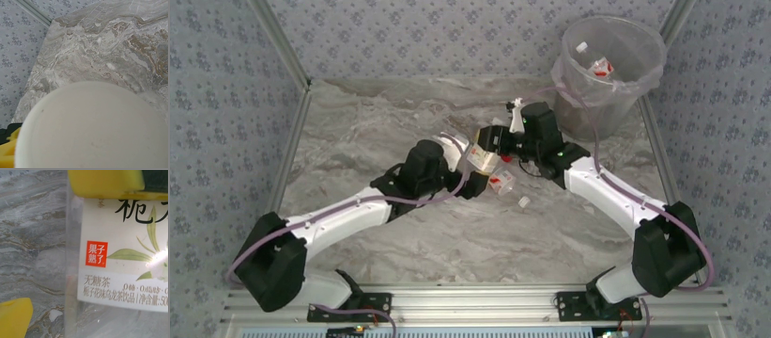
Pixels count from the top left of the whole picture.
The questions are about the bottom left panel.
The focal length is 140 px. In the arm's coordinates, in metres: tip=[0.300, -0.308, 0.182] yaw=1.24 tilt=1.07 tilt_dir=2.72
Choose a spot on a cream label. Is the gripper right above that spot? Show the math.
Cream label: pixel (138, 286)
Spot straight below the gripper: (100, 306)
Gap right in the image ~ 0.013 m
Gap up in the image ~ 0.001 m
Image right, in the arm's axes = (cos(yaw), sin(yaw)) = (cos(1.24), sin(1.24)) = (0.325, 0.946)
Image up, in the arm's axes = (-sin(yaw), cos(yaw)) = (-0.946, 0.325)
Move = gap right * image right + gap up * image up = 0.013 * (0.325, 0.946) + 0.001 * (-0.946, 0.325) = (0.003, 0.013) m
Goal = tip + move = (0.300, -0.308) + (0.003, 0.013) = (0.303, -0.295) m
Distance to move = sqrt(0.003**2 + 0.013**2) = 0.013 m
Lined up (within 0.02 m)? 0.013 < 0.02, so yes
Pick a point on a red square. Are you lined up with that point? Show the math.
Red square: pixel (96, 253)
Spot straight below the gripper: (100, 306)
Gap right in the image ~ -0.008 m
Gap up in the image ~ 0.015 m
Image right, in the arm's axes = (cos(yaw), sin(yaw)) = (cos(1.24), sin(1.24)) = (0.325, 0.946)
Image up, in the arm's axes = (-sin(yaw), cos(yaw)) = (-0.946, 0.325)
Move = gap right * image right + gap up * image up = -0.008 * (0.325, 0.946) + 0.015 * (-0.946, 0.325) = (-0.017, -0.003) m
Goal = tip + move = (0.300, -0.308) + (-0.017, -0.003) = (0.283, -0.311) m
Distance to move = sqrt((-0.017)**2 + (-0.003)**2) = 0.017 m
Lined up (within 0.02 m)? 0.017 < 0.02, so yes
